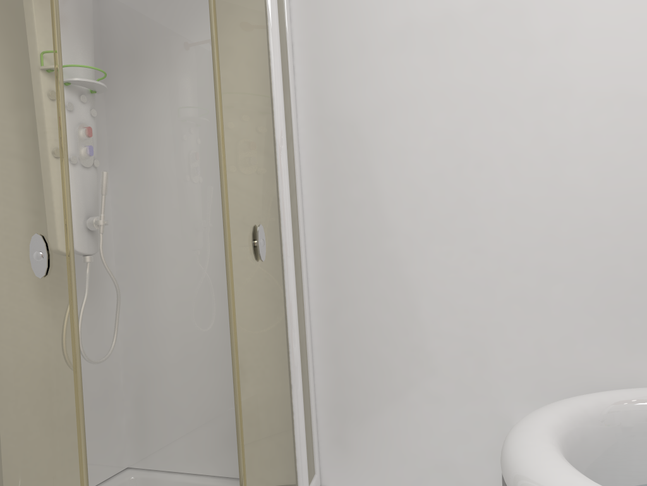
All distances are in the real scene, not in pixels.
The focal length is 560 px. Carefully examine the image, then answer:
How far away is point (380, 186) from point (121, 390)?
1356 millimetres

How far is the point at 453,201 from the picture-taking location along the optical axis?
1.84 m

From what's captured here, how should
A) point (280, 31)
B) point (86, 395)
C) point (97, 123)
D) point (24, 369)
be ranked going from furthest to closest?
point (97, 123) → point (86, 395) → point (280, 31) → point (24, 369)

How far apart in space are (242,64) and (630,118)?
1.15 metres

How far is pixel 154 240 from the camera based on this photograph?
225 cm

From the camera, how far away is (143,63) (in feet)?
7.38

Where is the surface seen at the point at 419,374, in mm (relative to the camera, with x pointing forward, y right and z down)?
(1885, 322, 443)

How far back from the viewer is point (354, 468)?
1.97m

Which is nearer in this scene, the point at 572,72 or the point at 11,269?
the point at 11,269

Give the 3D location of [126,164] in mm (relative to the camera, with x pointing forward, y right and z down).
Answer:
(2289, -804, -319)

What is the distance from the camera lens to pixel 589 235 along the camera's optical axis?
5.55 feet

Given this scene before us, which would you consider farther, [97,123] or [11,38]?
[97,123]

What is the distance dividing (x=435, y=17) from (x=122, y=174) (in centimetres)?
136

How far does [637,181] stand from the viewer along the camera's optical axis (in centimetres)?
165

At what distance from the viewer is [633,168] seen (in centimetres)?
165

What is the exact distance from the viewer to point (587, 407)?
1442 millimetres

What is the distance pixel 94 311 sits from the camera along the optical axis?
7.20 ft

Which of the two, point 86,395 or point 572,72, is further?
point 86,395

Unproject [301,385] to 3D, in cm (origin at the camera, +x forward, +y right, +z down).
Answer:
(179, -7, 45)

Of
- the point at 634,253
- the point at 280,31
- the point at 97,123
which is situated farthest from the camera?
the point at 97,123

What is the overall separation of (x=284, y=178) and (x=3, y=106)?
2.57ft

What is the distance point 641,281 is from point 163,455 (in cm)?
184

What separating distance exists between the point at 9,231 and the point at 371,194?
1.10 meters
